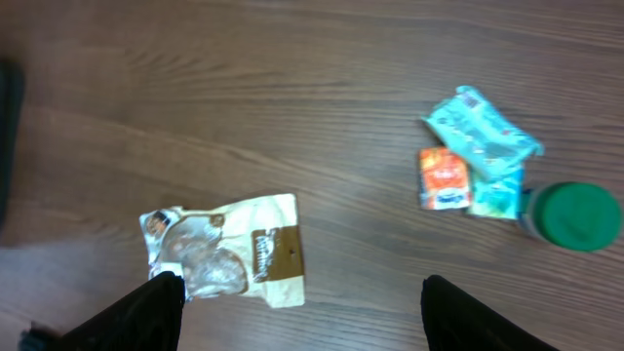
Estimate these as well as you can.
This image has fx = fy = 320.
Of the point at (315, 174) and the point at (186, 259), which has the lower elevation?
point at (315, 174)
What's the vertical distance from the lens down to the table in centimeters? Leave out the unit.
42.9
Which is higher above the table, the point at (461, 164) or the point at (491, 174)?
point at (491, 174)
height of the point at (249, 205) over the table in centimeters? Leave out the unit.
1.8
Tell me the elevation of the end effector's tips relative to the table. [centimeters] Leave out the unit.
33.6
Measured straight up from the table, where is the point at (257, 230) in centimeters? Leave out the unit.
2.4
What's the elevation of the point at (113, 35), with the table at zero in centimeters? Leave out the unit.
0.0
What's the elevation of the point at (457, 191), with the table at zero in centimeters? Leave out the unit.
2.8
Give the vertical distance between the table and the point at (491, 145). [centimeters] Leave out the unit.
4.8
